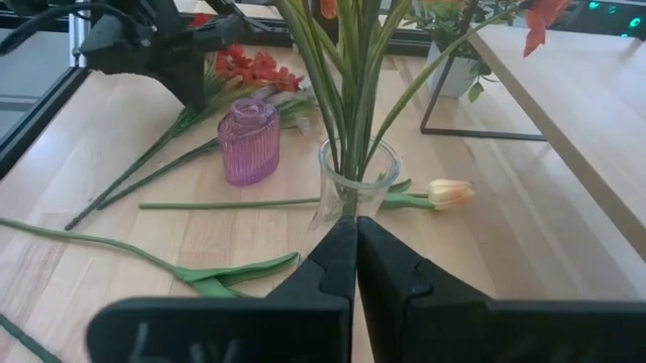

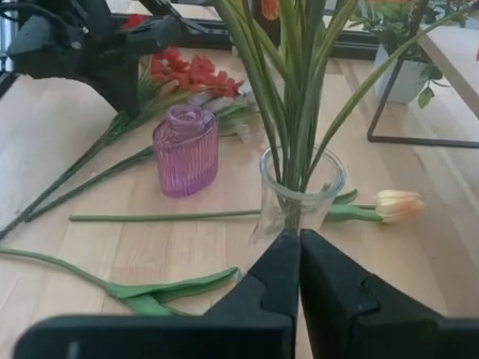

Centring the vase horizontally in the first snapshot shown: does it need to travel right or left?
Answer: left
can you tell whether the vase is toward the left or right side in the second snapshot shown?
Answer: right
